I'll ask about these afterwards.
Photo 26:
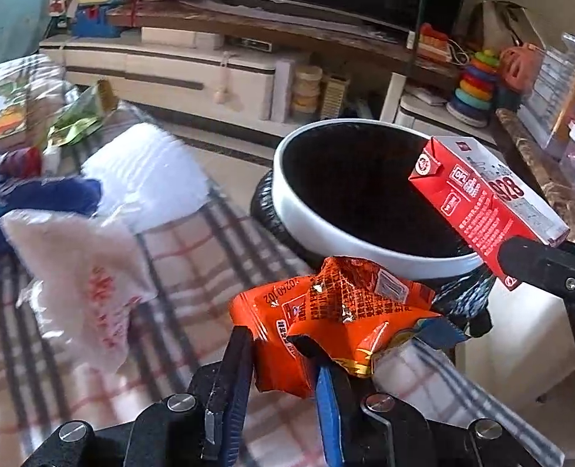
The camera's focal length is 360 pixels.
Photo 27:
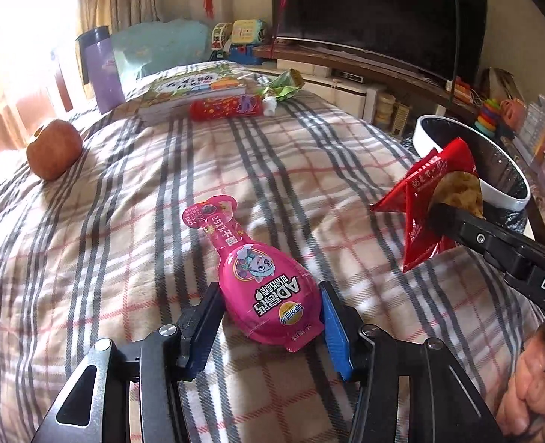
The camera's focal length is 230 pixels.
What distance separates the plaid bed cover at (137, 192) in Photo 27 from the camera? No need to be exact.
I'd say 180 millimetres.
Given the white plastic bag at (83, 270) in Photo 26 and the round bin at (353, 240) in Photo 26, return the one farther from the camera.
That would be the round bin.
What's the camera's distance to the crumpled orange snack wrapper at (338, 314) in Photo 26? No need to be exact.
It's about 109 millimetres away.
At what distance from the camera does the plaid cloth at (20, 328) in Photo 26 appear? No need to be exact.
Estimated at 163 millimetres.
